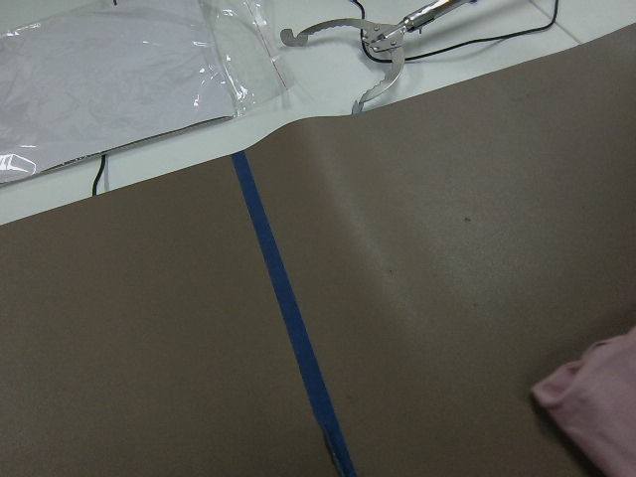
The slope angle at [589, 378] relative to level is 2 deg.
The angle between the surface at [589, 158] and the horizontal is 0 deg.
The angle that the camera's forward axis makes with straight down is 34 deg.
